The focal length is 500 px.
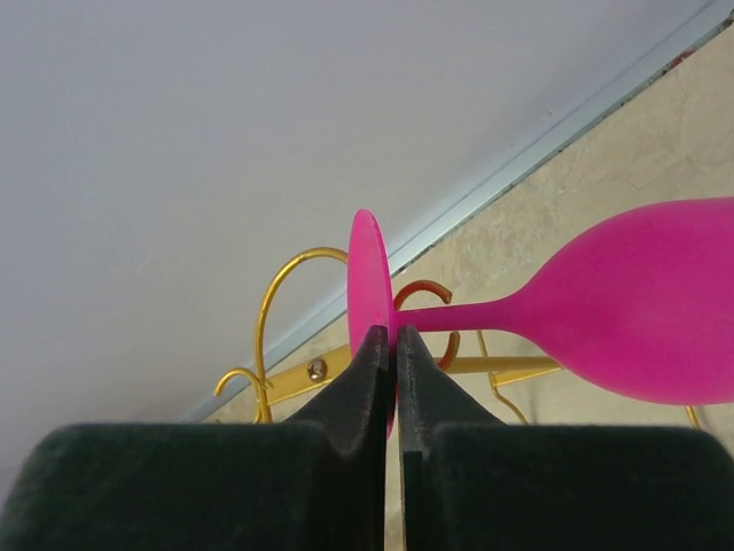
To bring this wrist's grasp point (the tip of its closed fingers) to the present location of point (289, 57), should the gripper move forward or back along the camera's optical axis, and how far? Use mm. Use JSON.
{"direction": "forward", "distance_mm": 179}

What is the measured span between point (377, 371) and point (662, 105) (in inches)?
17.94

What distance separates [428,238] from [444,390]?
508 millimetres

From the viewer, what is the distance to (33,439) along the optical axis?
77.9 cm

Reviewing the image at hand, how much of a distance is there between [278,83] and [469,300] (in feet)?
1.022

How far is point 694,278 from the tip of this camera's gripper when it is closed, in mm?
97

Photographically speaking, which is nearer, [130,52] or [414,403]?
[414,403]

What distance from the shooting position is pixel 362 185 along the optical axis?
484 mm

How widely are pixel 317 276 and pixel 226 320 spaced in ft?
0.427

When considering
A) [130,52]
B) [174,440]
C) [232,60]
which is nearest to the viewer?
[174,440]

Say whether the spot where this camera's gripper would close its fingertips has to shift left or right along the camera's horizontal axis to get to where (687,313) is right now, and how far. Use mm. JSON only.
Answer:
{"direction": "right", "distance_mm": 93}

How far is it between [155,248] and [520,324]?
38.1 cm

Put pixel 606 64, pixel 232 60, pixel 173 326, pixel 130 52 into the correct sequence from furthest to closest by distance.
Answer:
pixel 173 326, pixel 606 64, pixel 232 60, pixel 130 52

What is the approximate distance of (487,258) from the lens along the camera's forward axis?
538 millimetres

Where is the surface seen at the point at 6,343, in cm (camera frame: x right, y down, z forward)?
(-35.8, 6.8, 51.4)

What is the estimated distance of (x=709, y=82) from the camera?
409mm

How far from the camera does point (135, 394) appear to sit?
764 millimetres

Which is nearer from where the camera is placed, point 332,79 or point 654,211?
point 654,211

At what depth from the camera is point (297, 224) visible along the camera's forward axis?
504 millimetres

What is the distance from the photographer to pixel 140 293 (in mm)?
518

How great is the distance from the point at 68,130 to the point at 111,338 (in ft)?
1.067

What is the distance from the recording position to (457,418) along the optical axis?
79 mm

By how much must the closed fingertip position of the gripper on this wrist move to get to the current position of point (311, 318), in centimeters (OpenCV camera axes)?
(-8.7, 4.4, 57.2)

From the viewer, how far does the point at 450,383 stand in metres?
0.097

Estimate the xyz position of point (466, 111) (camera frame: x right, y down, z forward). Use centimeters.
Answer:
(8.9, -14.5, 44.0)

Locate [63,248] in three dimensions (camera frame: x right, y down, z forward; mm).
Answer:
(-245, -22, 417)

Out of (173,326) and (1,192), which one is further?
(173,326)
